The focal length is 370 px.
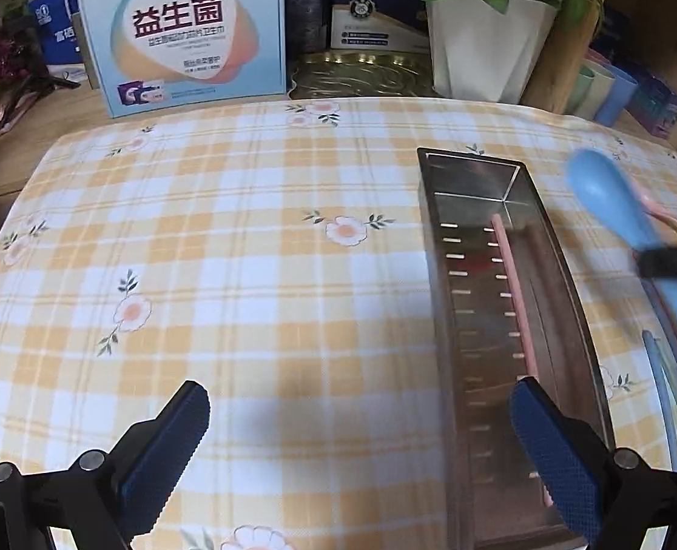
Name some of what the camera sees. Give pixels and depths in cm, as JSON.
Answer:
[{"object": "metal tray", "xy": [572, 296], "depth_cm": 20.1}]

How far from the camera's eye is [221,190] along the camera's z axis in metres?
0.303

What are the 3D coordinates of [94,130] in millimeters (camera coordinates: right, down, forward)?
(-316, -185, 380)

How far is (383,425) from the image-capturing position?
0.193m

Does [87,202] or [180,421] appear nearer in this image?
[180,421]

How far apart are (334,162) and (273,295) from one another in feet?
0.492

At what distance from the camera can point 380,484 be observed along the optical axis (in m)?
0.173

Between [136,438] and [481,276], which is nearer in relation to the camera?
[136,438]

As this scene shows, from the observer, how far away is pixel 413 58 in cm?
54.9

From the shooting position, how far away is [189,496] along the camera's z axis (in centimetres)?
16.3

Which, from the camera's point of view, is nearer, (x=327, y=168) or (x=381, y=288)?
(x=381, y=288)

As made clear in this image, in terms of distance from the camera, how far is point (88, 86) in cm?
53.4

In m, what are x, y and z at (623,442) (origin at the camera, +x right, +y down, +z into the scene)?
(0.190, 0.114, 0.178)

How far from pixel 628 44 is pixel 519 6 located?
1.974 feet

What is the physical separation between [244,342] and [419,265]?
0.131 m

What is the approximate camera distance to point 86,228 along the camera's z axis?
27.7 centimetres

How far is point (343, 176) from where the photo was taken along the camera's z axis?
317 millimetres

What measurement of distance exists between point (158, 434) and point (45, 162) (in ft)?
1.487
